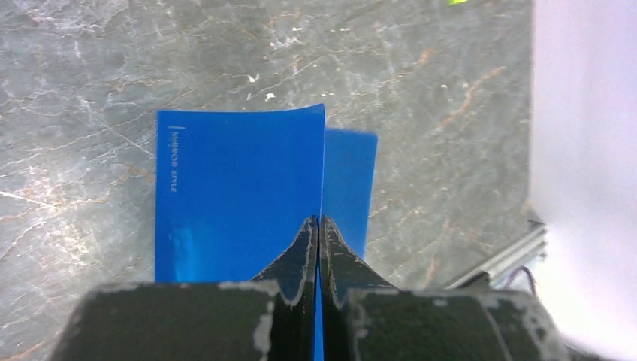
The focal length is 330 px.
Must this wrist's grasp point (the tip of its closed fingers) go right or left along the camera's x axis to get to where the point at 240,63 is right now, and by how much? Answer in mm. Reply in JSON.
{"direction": "left", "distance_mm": 80}

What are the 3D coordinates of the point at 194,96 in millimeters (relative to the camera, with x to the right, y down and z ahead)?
(-121, -80, 304)

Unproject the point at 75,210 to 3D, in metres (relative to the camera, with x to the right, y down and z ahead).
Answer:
(-0.210, 0.024, 0.273)

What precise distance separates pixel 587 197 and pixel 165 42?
72.5 centimetres

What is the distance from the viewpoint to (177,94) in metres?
0.30

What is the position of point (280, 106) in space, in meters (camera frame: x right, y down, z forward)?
(-0.047, -0.081, 0.349)

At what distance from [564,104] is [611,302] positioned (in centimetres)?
40.1

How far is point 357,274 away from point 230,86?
0.28 metres

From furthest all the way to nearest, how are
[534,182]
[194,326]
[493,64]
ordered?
[534,182]
[493,64]
[194,326]

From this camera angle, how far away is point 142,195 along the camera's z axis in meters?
0.30

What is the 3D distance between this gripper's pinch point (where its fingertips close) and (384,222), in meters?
0.32

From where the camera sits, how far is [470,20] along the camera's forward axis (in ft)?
1.55

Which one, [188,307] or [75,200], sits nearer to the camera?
[188,307]

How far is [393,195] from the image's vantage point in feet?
1.50

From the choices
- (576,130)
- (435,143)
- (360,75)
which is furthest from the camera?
(576,130)

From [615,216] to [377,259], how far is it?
1.523ft

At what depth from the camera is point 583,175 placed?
59.8 centimetres

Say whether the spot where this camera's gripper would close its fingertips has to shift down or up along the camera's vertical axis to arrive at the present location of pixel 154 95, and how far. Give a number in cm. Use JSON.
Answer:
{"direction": "up", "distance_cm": 9.5}

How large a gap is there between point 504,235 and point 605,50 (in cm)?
34.6

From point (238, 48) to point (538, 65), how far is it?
1.812ft

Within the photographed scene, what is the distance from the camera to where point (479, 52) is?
0.50 m

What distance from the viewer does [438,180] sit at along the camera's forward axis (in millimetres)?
499

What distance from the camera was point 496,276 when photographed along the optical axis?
2.049ft

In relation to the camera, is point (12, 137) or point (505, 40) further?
point (505, 40)

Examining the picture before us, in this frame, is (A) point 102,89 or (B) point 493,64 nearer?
(A) point 102,89

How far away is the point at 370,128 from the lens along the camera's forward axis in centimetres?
41.5

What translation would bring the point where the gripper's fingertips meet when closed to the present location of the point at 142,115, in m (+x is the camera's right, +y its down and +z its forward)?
(-0.158, -0.077, 0.136)
